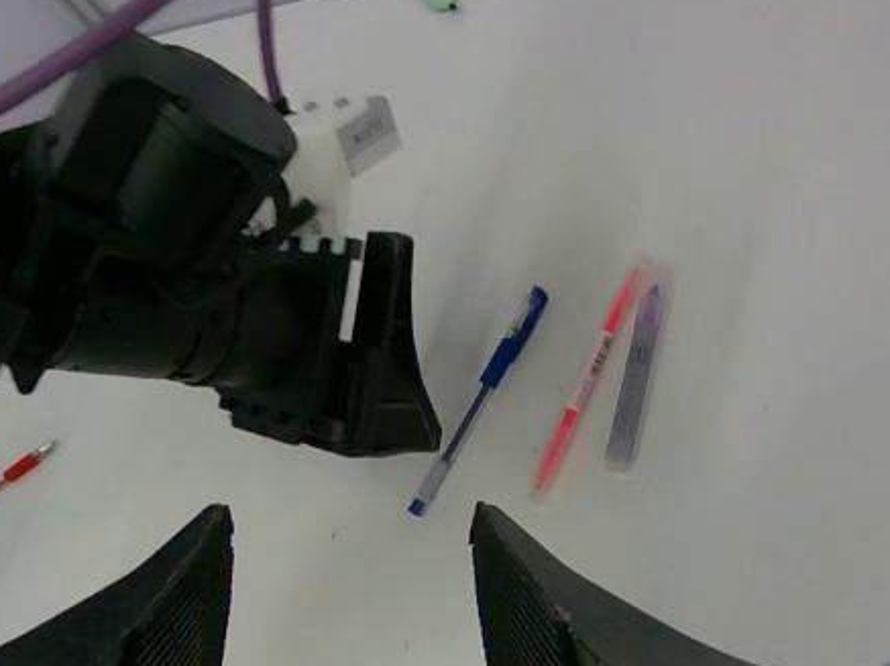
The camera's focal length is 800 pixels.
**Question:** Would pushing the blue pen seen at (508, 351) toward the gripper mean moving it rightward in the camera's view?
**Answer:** no

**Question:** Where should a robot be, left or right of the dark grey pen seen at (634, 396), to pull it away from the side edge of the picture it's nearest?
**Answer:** left

